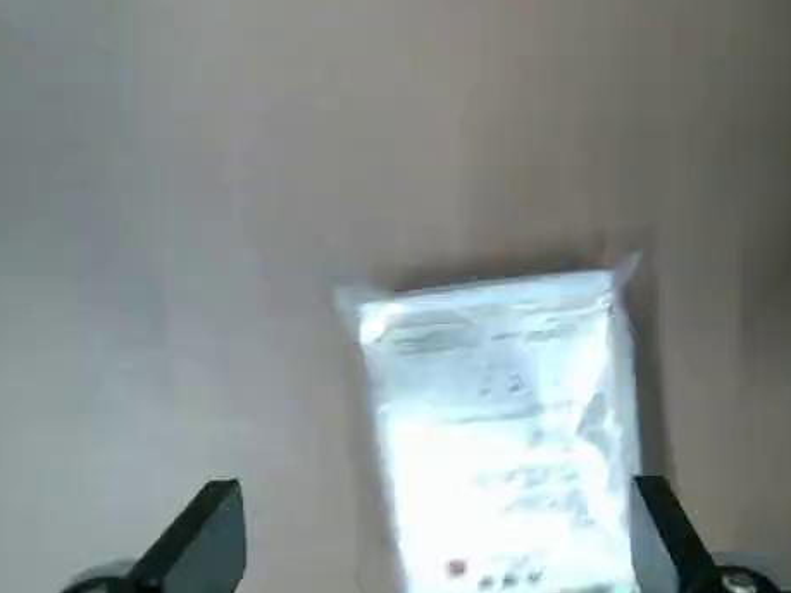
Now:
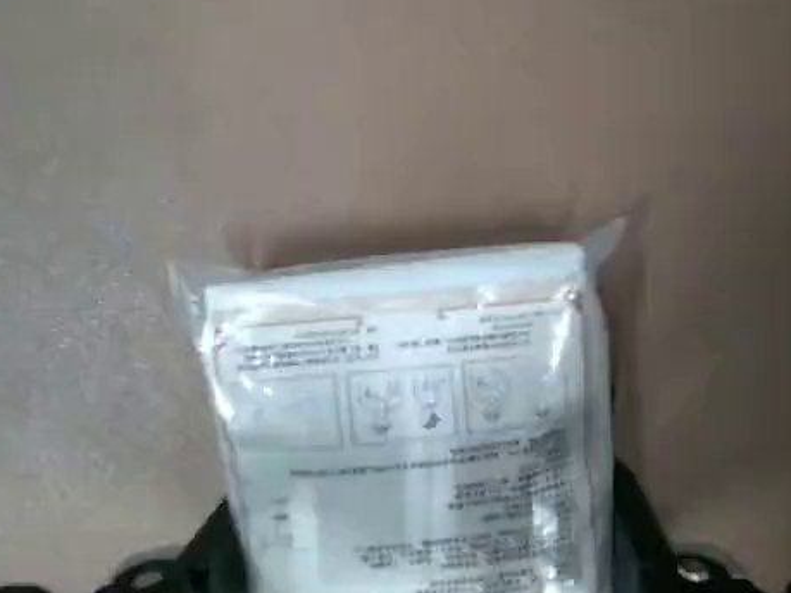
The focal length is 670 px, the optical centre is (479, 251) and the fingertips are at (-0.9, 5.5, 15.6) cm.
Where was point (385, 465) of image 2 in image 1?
[486, 416]
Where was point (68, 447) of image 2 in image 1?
[269, 430]
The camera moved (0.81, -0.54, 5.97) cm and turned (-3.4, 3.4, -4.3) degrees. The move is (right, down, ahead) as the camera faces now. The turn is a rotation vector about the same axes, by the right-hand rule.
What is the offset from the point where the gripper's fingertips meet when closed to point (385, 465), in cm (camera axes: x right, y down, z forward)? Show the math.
Same point in image 1: (486, 416)
Lens distortion: small
With the camera's turn undone = (486, 416) rotated by (3.4, -3.4, 4.3) degrees = (436, 373)
Shift in y = 373 - 465 = -92 px
Pixels from centre = 373 - 251 = 122 px
Depth = (focal length * move down - pixels from centre * move ahead) / shift = (670 * (-0.54) - 122 * 5.97) / (-92) = (-361.8 - 728.34) / (-92) = -1090.14 / (-92) = 11.8 cm
Right of the camera = (x - centre x) * depth / focal length = (385 - 479) * 11.8 / 670 = -1.7 cm
Down from the camera = (y - centre y) * depth / focal length = (465 - 251) * 11.8 / 670 = 3.8 cm
Offset = (right, down, depth) - fingertips = (-1.7, 3.8, 11.8) - (-0.9, 5.5, 15.6) = (-0.8, -1.7, -3.8) cm
Would the fingertips close on that exact spot? no
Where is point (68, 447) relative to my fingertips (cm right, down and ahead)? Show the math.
Same point in image 1: (269, 430)
Lens distortion: small
With the camera's turn undone = (269, 430) rotated by (3.4, -3.4, 4.3) degrees = (216, 374)
Shift in x = 216 - 68 = 148 px
Pixels from centre = 216 - 479 = -263 px
Depth = (focal length * move right - pixels from centre * move ahead) / shift = (670 * 0.81 - (-263) * 5.97) / 148 = (542.7 - (-1570.11)) / 148 = 2112.81 / 148 = 14.3 cm
Right of the camera = (x - centre x) * depth / focal length = (68 - 479) * 14.3 / 670 = -8.8 cm
Down from the camera = (y - centre y) * depth / focal length = (447 - 251) * 14.3 / 670 = 4.2 cm
Offset = (right, down, depth) - fingertips = (-8.8, 4.2, 14.3) - (-0.9, 5.5, 15.6) = (-7.9, -1.3, -1.3) cm
Would the fingertips close on that exact spot? no
